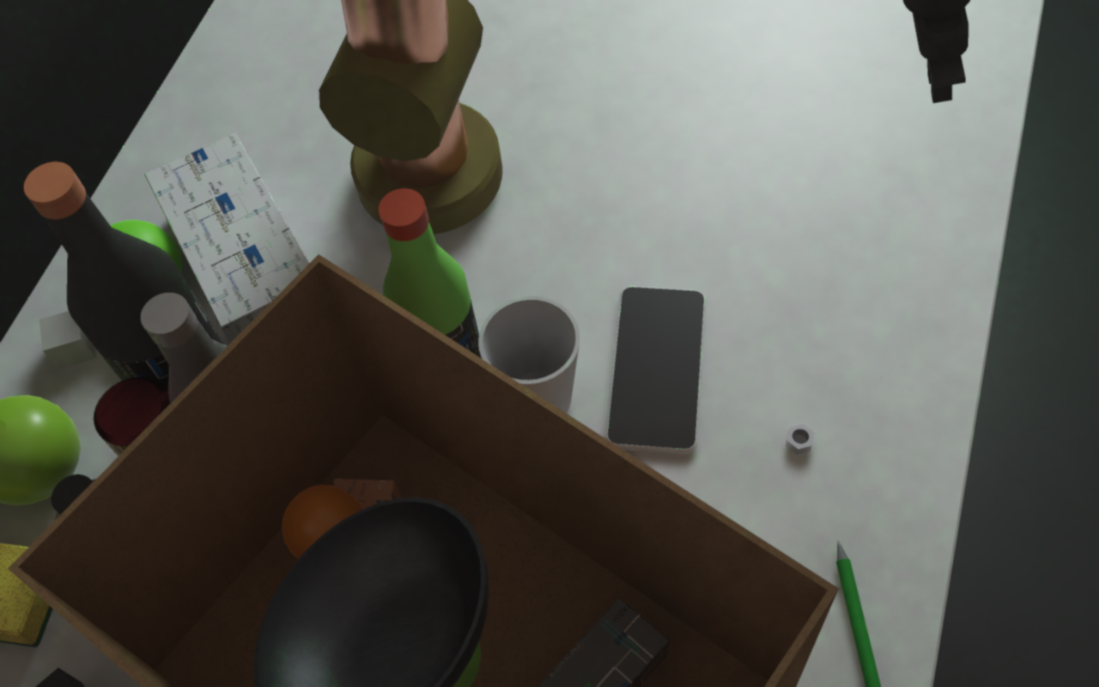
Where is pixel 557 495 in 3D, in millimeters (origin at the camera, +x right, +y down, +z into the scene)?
(6, 104, 813)

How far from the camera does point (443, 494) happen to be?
0.910m

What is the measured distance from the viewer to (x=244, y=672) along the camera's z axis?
2.791 feet

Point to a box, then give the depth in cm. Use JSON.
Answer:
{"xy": [228, 230], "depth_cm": 97.6}

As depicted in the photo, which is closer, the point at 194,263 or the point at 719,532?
the point at 719,532

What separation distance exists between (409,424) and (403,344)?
0.152 meters

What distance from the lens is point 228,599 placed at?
879 millimetres

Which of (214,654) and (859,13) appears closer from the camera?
(214,654)

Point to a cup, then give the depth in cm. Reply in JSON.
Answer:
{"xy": [534, 346], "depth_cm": 93.2}

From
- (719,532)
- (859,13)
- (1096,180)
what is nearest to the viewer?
(719,532)

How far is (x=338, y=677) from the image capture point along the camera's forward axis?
0.700m

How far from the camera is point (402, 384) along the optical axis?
849 mm

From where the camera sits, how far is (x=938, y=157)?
1043 millimetres

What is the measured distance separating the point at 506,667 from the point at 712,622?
150 millimetres

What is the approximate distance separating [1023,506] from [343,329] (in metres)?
1.098

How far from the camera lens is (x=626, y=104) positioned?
1099 millimetres

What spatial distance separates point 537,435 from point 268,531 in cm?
26.5

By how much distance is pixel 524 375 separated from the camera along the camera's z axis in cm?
95.7

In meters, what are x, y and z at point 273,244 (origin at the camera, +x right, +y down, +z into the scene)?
(-0.224, -0.081, 0.966)
